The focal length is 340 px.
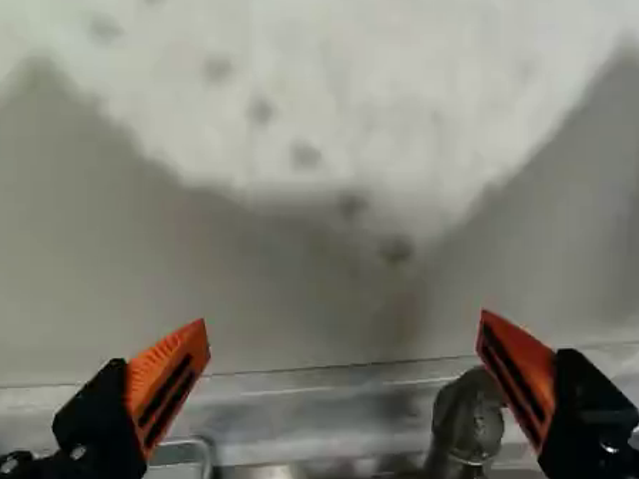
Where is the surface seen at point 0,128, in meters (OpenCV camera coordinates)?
(-0.196, -0.068, 0.219)

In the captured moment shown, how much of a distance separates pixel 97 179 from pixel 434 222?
0.24m

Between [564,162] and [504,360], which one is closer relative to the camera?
[504,360]

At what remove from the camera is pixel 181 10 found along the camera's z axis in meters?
0.18

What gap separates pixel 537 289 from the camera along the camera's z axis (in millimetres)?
307

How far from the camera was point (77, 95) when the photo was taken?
20.9cm

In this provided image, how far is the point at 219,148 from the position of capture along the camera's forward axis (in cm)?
22.7

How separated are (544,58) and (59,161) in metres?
0.31

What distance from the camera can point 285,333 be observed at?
0.34 meters

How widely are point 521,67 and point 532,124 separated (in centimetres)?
3.9

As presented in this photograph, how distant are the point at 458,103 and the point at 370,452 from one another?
1.226ft

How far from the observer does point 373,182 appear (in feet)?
0.80

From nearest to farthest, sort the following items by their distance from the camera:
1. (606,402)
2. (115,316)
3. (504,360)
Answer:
1. (606,402)
2. (504,360)
3. (115,316)

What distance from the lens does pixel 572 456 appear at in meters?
0.10

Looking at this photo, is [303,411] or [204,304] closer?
[204,304]

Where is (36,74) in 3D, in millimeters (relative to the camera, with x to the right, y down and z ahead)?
(-160, -93, 202)

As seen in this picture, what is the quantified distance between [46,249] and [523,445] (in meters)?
0.51

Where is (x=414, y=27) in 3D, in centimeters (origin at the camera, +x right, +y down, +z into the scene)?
(5.3, -11.8, 18.8)

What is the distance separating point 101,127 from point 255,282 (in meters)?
0.15

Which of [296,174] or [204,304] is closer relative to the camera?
[296,174]

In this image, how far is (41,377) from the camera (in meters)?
0.37

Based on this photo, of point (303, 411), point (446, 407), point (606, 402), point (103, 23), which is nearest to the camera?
point (606, 402)

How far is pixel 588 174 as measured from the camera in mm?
240
